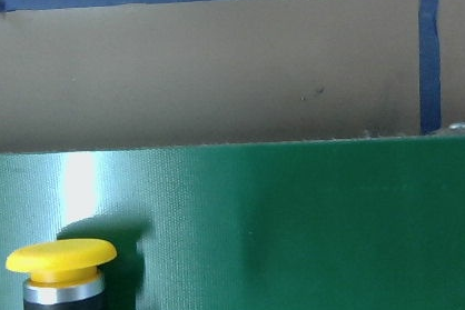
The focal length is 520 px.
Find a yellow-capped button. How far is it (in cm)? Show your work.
Pixel: (67, 262)
Edge pixels: (7, 267), (113, 258)
Apparent size = sqrt((113 - 7)^2 + (267 - 258)^2) = 106 px
Actual size ≈ 4.1 cm
Depth = focal length * actual size / apparent size = 520 * 4.1 / 106 = 20.1 cm
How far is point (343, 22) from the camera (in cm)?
27.2
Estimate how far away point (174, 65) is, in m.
0.283
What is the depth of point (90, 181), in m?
0.212
